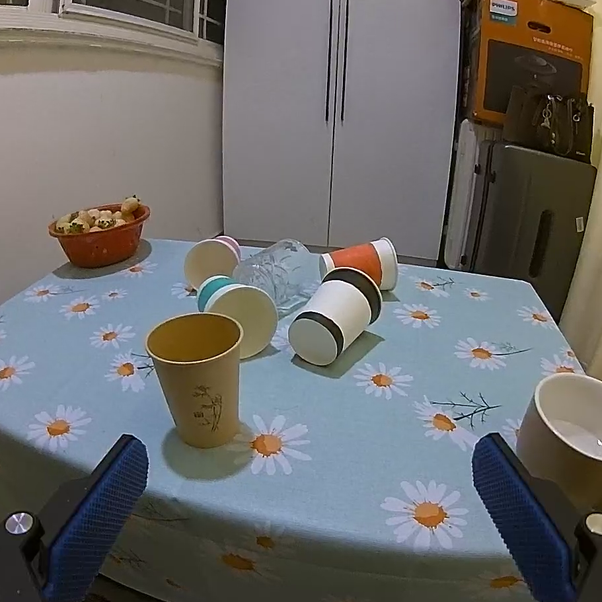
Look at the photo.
Suppose the camera faces due south. Is the beige mug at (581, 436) on the east or west side of the paper cup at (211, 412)? -> west
With the camera looking straight north, which compass direction, east or west, leads from the paper cup toward the beige mug? -> east
Swinging the camera to the right, is the orange bowl at (112, 245) lost from view later or earlier than the middle of the current shot? -> earlier
